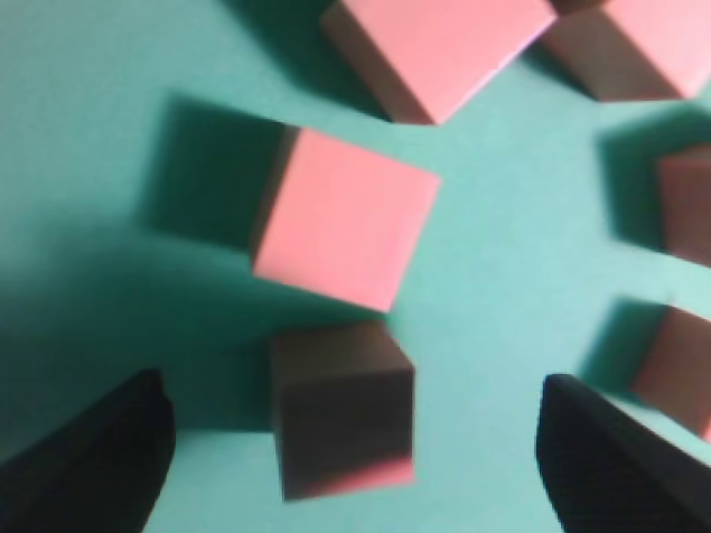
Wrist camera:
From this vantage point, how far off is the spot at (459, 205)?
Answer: 144 millimetres
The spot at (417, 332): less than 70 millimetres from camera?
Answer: no
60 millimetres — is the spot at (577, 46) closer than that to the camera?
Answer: no
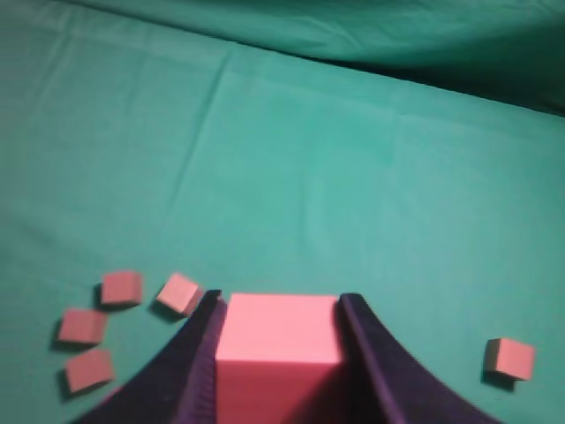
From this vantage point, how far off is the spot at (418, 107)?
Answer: 528 millimetres
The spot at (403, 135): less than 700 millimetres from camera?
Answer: yes
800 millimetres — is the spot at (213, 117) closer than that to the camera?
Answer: yes
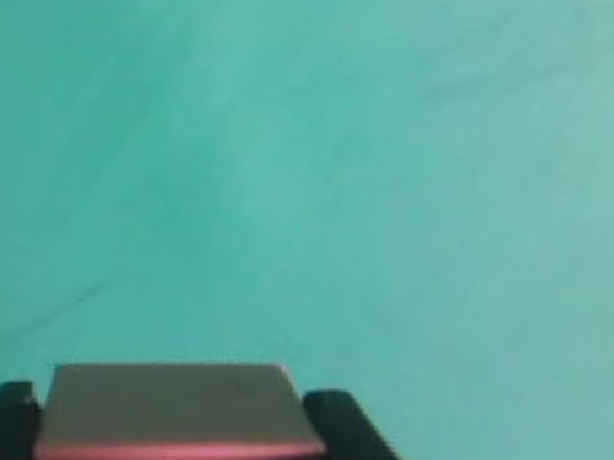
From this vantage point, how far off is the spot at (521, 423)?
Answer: 203 millimetres
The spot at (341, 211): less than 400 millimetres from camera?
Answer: yes
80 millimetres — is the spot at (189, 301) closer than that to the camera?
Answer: no
